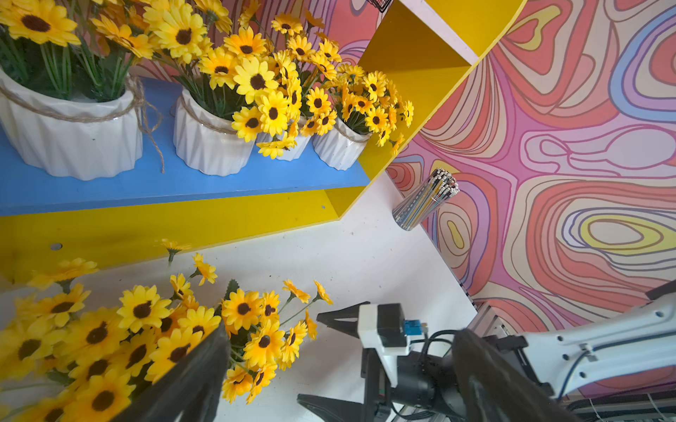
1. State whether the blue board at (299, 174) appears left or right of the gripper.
In this image, the blue board at (299, 174) sits on the gripper's left.
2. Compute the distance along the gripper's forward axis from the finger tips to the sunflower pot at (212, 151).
The approach depth from the fingertips to the sunflower pot at (212, 151) is about 21 centimeters.
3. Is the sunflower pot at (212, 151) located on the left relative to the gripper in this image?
Yep.
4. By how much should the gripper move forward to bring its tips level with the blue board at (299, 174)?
The forward distance from the fingertips along the gripper's pointing direction to the blue board at (299, 174) is 31 centimeters.
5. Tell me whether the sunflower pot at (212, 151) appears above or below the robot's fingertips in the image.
In the image, the sunflower pot at (212, 151) is above the robot's fingertips.
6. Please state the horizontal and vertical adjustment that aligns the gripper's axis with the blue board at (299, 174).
To line the gripper up with the blue board at (299, 174) in its own frame, it should move 7 centimeters left and 4 centimeters down.
